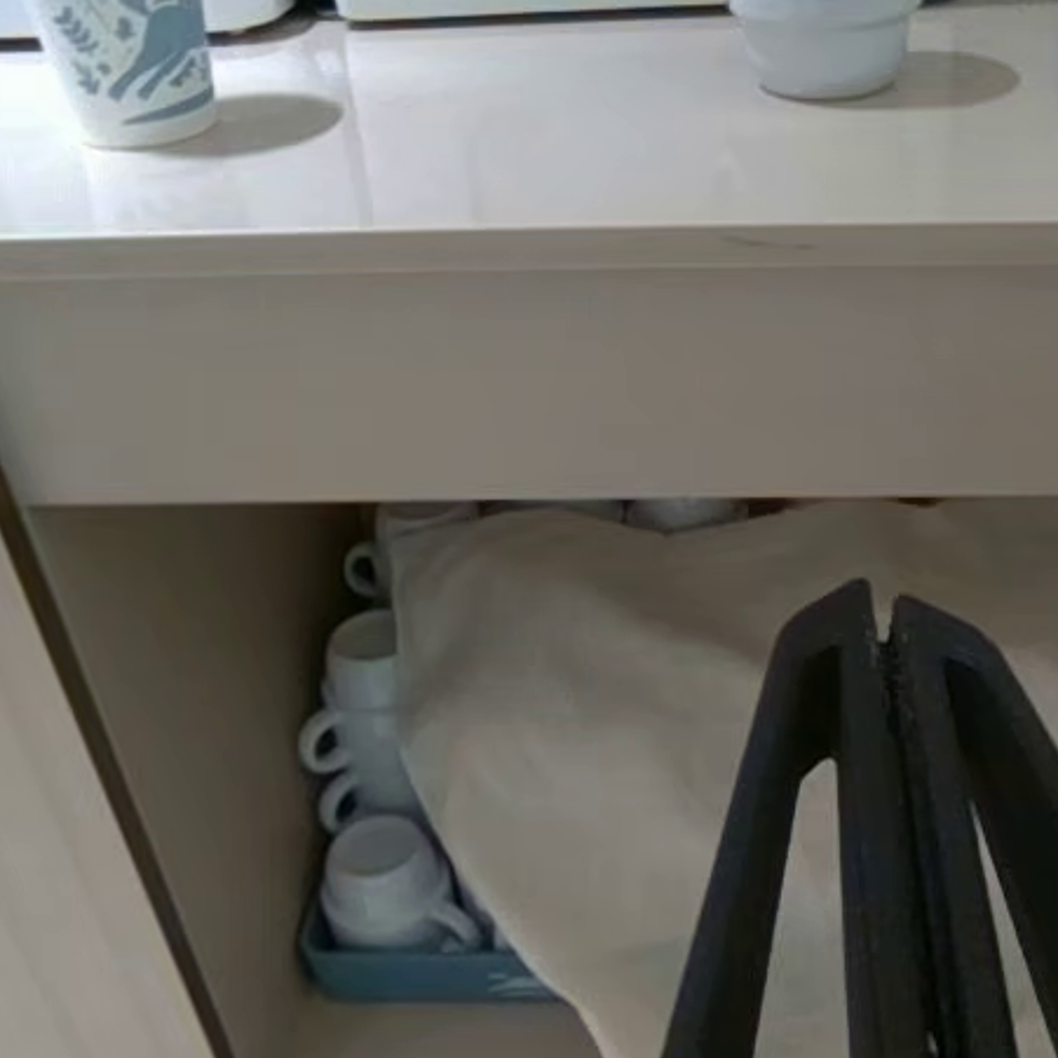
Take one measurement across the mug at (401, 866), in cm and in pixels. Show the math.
Actual size ≈ 7.3 cm
Edges: (401, 817), (401, 946)
Size in the image = 946 − 817 = 129 px
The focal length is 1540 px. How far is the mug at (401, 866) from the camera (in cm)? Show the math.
Distance = focal length × actual size ÷ size in the image = 1540 × 7.3 ÷ 129 = 87.1 cm
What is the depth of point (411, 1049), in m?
0.862
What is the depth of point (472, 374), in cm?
54.4
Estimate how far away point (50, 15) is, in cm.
54.9
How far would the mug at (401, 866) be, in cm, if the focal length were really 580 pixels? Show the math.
Distance = focal length × actual size ÷ size in the image = 580 × 7.3 ÷ 129 = 32.8 cm
